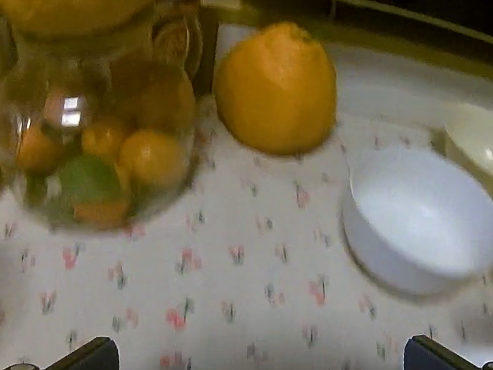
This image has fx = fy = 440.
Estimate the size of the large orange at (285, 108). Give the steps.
Actual span ≈ 9.5 cm
Endpoints: (247, 38), (308, 150)
Span in the image = sqrt((308 - 247)^2 + (150 - 38)^2) = 128 px
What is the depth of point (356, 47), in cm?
36.7
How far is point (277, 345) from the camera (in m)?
0.234
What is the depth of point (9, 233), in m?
0.249
